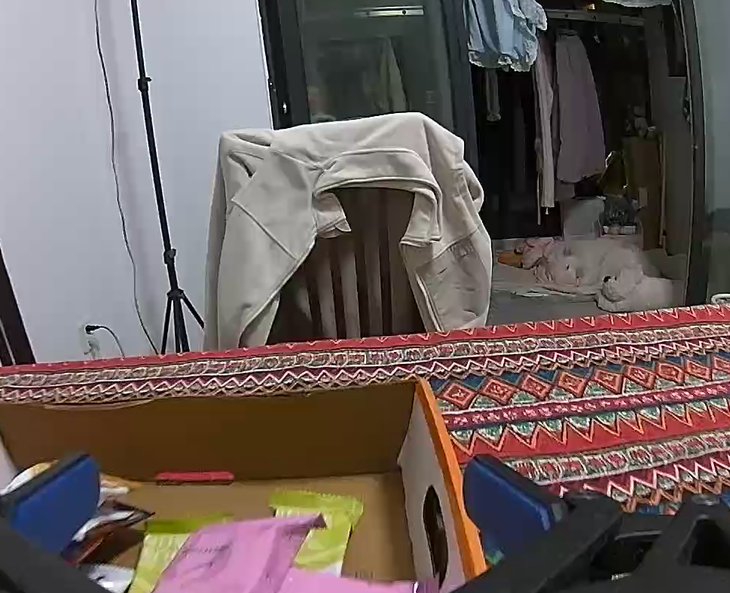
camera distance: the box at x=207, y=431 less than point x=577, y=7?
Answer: yes
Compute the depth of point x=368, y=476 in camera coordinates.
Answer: about 0.371 metres
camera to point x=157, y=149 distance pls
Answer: about 1.631 metres
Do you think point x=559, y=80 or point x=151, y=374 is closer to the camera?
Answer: point x=151, y=374
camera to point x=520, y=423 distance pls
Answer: about 0.424 metres
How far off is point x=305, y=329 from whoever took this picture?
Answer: about 1.178 metres
